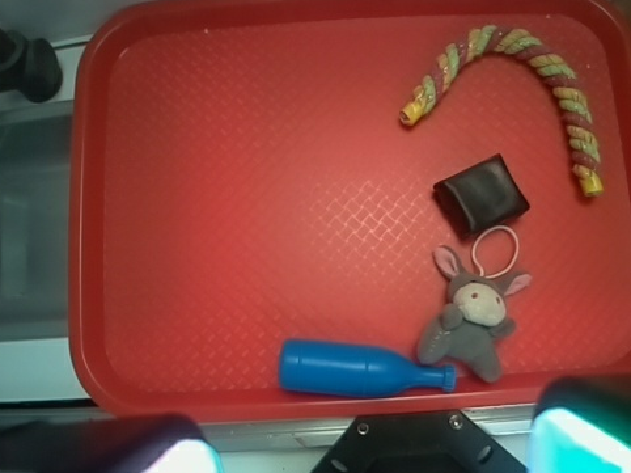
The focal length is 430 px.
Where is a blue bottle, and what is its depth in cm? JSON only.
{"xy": [352, 370], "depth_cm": 26.9}
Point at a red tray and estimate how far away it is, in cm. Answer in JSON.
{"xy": [241, 180], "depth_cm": 30.1}
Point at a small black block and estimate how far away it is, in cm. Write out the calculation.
Location: (479, 193)
Edge pixels: (448, 213), (515, 181)
Span in pixels = √((515 - 448)² + (213 - 181)²) = 74 px
Real span ≈ 4.9 cm
Depth = focal length · real span / span in pixels = 430 · 4.9 / 74 = 28.5 cm
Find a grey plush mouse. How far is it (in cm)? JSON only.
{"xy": [471, 320], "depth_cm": 26.5}
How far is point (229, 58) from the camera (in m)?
0.308
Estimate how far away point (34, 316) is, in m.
0.295
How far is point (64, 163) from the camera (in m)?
0.304
